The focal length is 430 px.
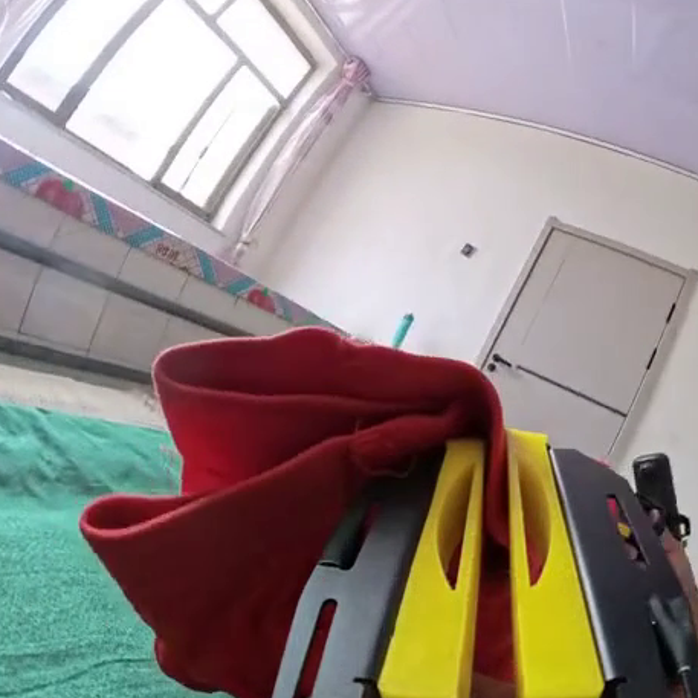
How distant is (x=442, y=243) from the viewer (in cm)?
454.6

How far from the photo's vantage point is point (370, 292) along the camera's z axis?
4.768m

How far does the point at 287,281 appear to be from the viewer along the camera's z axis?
537.4 centimetres

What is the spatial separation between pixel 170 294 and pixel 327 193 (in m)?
4.010

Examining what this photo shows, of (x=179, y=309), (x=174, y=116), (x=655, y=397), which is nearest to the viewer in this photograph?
(x=179, y=309)

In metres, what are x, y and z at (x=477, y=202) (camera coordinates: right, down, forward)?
(1.293, -1.640, 4.517)

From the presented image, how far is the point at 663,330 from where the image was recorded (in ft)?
10.496

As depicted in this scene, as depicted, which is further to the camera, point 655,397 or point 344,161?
point 344,161

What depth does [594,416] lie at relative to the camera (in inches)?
130.61

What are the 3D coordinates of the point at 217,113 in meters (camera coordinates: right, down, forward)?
(-1.668, -2.717, 4.787)

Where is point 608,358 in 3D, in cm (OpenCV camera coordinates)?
(229.1, 0.2, 339.9)

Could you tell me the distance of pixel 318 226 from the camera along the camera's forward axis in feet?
17.857

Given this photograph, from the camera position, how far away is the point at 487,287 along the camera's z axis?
4145 mm

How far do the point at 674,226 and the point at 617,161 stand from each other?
1032 millimetres

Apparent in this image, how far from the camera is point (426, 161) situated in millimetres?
5019

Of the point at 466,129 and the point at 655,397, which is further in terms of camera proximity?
the point at 466,129

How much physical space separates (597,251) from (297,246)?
3496 millimetres

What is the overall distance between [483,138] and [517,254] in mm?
1722

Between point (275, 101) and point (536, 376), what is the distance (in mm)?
4601

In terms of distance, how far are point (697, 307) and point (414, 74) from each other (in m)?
4.296

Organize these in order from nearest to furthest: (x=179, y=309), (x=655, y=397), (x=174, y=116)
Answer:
(x=179, y=309) → (x=655, y=397) → (x=174, y=116)

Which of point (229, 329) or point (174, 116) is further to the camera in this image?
point (174, 116)

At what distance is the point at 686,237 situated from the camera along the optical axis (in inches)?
130.26
